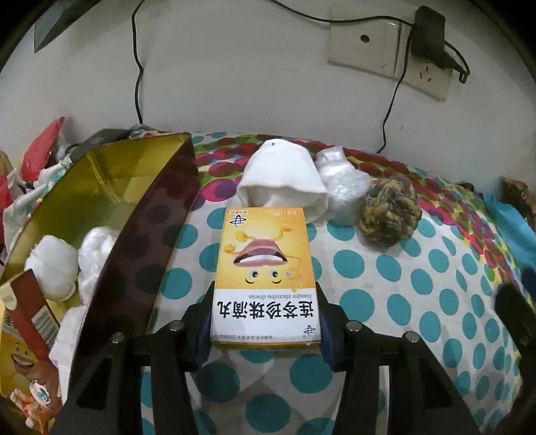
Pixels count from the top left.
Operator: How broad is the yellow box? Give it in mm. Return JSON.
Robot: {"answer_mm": 50}
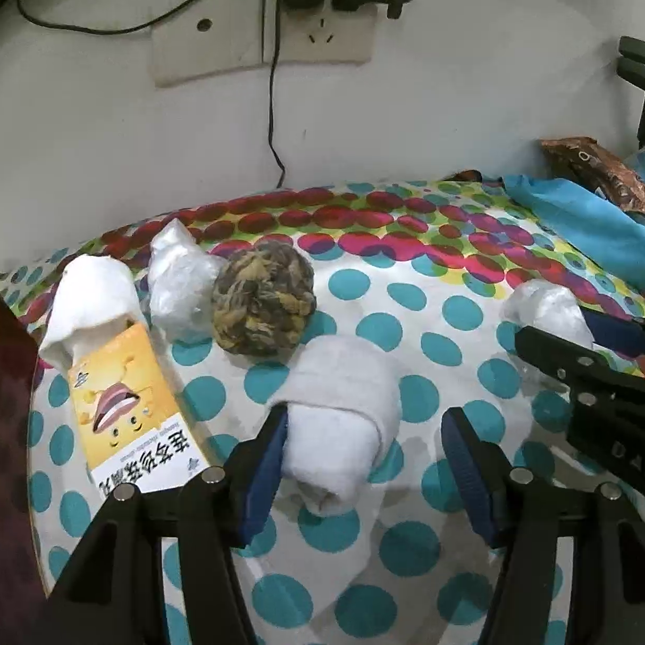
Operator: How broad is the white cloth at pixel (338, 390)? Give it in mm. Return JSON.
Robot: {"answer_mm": 47}
